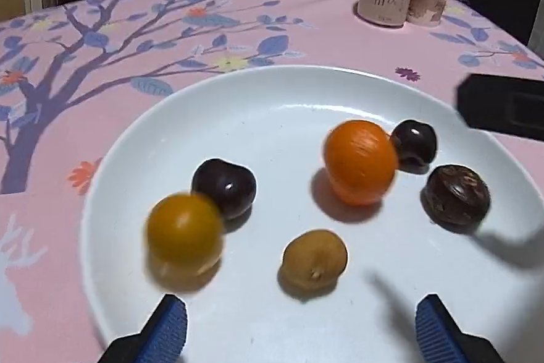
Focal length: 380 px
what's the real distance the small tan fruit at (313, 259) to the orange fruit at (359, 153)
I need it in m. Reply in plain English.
Straight line: 0.059m.
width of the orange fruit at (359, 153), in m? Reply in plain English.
About 0.037m.
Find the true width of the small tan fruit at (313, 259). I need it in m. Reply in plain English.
roughly 0.026m
